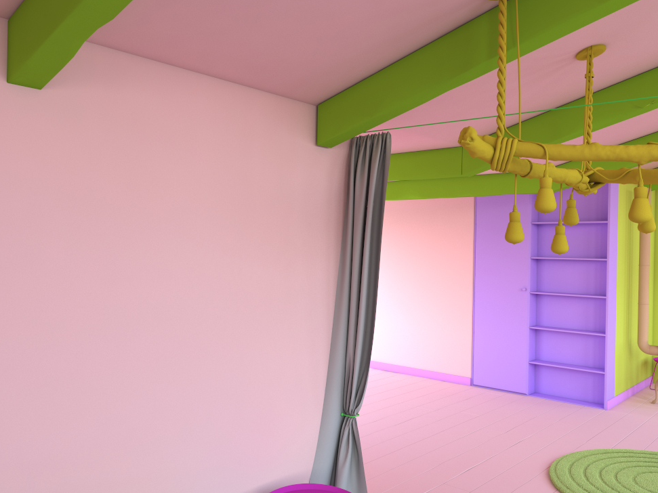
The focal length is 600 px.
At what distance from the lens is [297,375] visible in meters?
4.06

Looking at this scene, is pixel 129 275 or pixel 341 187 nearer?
pixel 129 275

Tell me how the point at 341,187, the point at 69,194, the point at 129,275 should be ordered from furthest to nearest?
1. the point at 341,187
2. the point at 129,275
3. the point at 69,194

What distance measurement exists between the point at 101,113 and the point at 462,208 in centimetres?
658

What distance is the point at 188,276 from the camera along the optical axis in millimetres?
3379

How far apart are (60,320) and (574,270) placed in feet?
22.4

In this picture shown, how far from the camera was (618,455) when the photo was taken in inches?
222

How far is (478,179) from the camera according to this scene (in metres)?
7.76

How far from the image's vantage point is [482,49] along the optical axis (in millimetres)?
3332

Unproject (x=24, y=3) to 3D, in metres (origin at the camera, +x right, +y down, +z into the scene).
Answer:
(-1.28, -1.02, 2.53)

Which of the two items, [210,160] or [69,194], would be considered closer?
[69,194]

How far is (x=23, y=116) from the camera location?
2.70 m

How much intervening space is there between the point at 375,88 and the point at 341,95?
0.92ft

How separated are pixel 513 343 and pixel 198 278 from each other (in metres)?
5.92

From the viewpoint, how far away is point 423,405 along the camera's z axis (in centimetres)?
752

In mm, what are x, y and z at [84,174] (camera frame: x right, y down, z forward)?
(-1189, -351, 2918)

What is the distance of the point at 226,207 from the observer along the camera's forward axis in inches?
141

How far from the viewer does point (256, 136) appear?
3.75m

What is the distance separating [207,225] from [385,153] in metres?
1.47

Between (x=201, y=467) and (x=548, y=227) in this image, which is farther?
(x=548, y=227)

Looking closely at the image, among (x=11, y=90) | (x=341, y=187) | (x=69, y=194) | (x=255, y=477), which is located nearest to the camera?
(x=11, y=90)

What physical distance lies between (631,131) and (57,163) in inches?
221

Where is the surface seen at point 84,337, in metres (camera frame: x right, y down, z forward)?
(-1.19, 0.44, 2.93)
